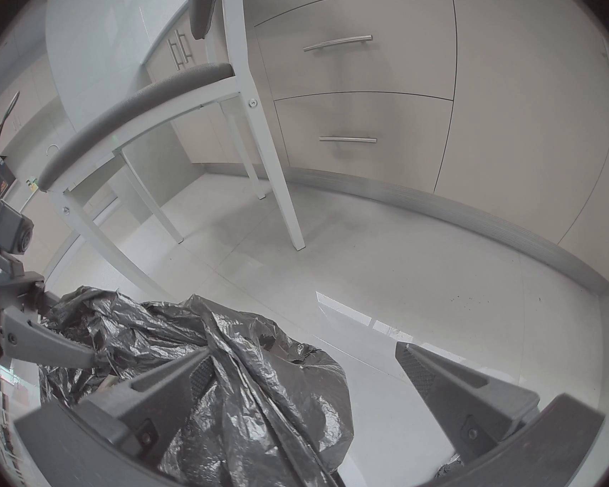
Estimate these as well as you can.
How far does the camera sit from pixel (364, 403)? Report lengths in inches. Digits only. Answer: 9.5
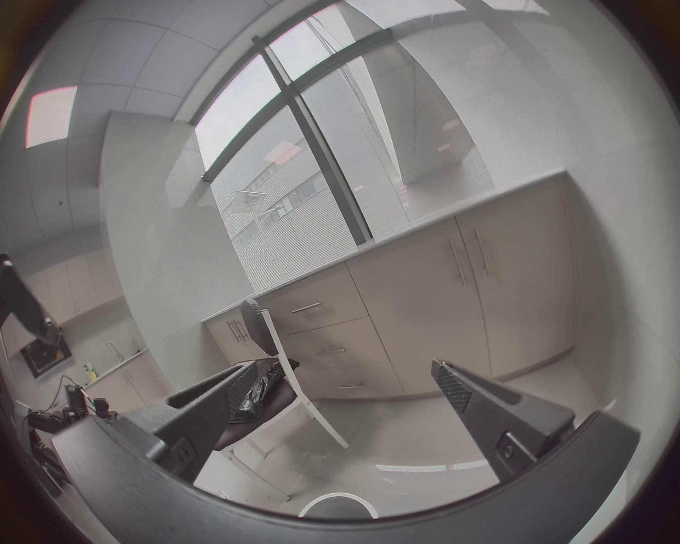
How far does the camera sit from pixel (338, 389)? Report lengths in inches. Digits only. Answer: 33.2
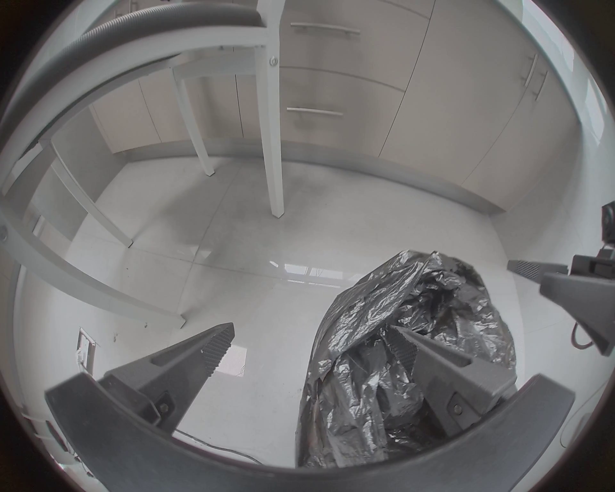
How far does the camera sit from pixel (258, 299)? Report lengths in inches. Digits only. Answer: 13.5
